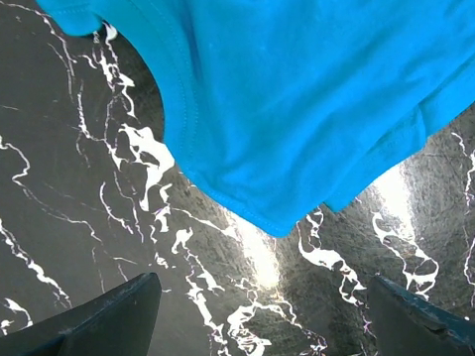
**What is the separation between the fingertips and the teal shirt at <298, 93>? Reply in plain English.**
Straight-line range from the fingertips to the teal shirt at <298, 93>: 123 millimetres.

